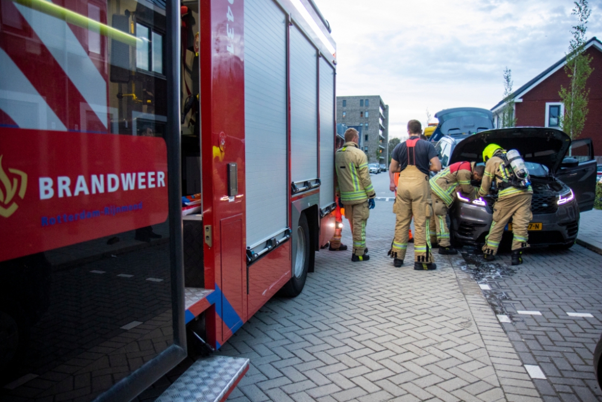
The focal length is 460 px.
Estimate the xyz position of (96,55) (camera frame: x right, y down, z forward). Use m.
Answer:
(-0.78, -0.56, 1.74)

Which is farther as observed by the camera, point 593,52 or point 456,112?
point 593,52

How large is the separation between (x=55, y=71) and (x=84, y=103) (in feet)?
0.48

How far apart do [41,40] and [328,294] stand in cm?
424

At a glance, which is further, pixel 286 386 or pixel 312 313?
pixel 312 313

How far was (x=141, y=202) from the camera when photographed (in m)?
1.92

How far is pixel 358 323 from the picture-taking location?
429 centimetres

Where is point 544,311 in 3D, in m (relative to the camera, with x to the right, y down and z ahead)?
(2.45, 1.12, 4.59)

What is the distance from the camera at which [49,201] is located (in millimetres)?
1463

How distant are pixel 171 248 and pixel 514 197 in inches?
224

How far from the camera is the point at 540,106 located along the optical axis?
105ft

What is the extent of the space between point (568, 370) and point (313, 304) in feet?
7.87

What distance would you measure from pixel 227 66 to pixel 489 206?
558 centimetres

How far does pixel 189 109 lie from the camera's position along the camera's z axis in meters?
2.93

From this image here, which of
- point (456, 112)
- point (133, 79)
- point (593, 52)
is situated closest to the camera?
point (133, 79)

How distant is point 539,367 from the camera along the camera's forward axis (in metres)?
3.38

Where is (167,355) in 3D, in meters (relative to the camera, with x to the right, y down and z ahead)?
(-0.62, 0.72, 2.12)

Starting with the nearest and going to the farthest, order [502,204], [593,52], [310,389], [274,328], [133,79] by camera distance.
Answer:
1. [133,79]
2. [310,389]
3. [274,328]
4. [502,204]
5. [593,52]

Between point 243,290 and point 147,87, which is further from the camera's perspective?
point 243,290

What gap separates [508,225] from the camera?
22.6 feet

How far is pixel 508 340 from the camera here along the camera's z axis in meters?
3.88

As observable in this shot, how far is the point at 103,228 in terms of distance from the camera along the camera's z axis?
1.71 m

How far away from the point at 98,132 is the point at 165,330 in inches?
38.4
